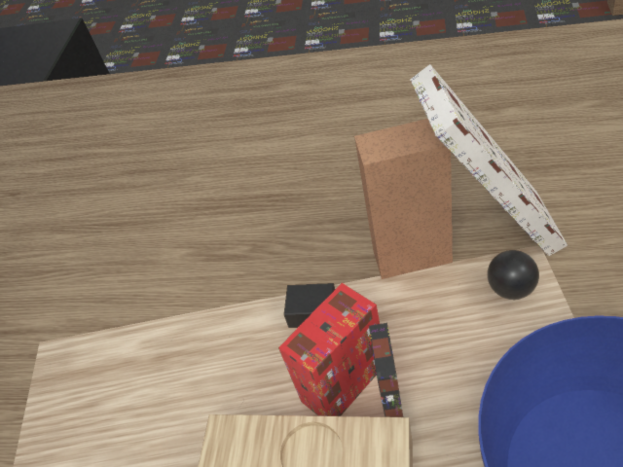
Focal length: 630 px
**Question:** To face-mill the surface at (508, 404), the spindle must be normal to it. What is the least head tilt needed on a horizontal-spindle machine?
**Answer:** 22 degrees

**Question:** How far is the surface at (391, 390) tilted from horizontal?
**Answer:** 90 degrees

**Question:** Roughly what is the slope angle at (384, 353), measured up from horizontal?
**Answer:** 0 degrees

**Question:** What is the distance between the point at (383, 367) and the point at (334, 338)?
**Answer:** 6 cm

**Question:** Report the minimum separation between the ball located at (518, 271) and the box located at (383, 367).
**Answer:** 13 cm

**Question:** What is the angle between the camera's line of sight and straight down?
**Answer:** 42 degrees

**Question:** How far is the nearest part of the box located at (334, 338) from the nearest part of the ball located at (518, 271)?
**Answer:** 13 cm

